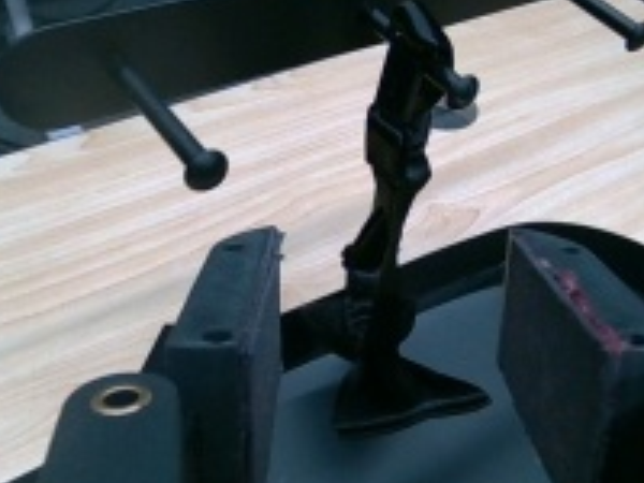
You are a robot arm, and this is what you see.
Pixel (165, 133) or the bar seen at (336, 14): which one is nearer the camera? Pixel (165, 133).
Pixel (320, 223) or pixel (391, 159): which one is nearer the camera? Pixel (391, 159).
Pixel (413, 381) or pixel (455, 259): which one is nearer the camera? Pixel (413, 381).
